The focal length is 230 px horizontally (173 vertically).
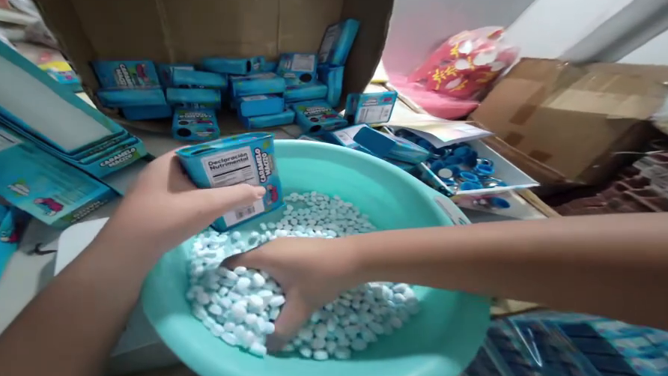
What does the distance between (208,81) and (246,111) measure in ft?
0.316

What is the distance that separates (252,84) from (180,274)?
0.408m

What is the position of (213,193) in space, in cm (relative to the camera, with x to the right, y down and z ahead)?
(-8.2, 0.5, 14.4)

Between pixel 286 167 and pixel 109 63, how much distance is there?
387 millimetres

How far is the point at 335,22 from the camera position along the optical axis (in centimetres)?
50.7

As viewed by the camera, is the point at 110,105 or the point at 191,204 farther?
the point at 110,105

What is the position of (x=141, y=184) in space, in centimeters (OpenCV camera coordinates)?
(-13.4, -0.3, 13.3)

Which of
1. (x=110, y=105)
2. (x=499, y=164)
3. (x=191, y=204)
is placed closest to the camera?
(x=191, y=204)

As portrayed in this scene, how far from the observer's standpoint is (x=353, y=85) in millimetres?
519

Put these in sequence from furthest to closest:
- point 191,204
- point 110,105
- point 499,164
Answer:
point 499,164 > point 110,105 > point 191,204

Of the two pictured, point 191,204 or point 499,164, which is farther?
point 499,164

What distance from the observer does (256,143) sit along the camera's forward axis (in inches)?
7.06

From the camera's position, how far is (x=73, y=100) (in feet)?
0.795

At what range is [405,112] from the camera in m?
0.673

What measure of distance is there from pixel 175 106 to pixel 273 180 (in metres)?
0.352

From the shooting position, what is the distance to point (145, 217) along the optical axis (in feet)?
0.382

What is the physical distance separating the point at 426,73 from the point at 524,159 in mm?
637

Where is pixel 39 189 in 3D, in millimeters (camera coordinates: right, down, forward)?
(-362, 4, 197)

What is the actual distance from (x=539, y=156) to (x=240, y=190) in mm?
1334

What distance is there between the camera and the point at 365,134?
1.369 feet

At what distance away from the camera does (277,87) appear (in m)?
0.413

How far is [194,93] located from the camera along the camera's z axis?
1.223ft
